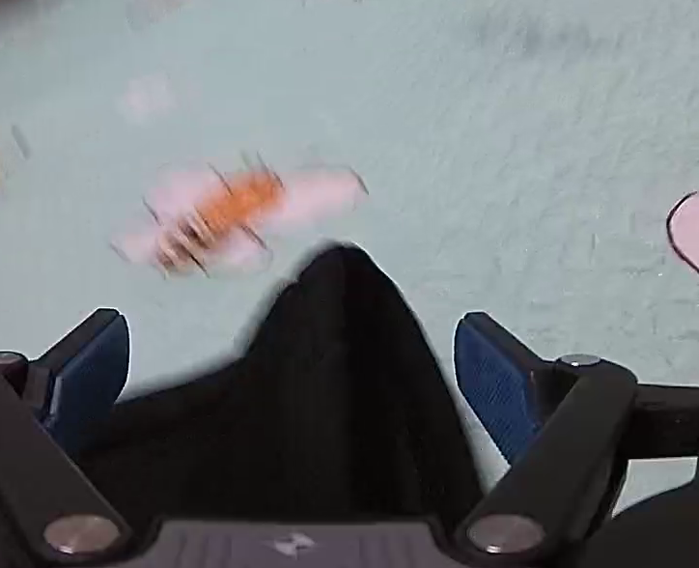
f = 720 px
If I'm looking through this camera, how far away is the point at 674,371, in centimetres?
About 20.2 cm
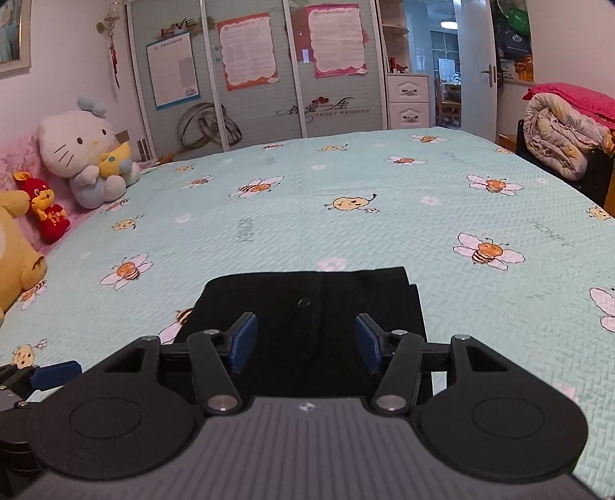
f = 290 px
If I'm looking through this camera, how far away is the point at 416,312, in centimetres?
About 27.3 cm
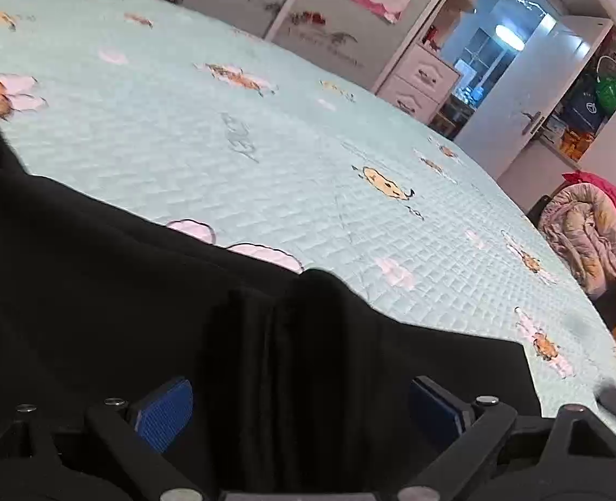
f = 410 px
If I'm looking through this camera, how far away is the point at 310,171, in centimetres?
About 49.4 cm
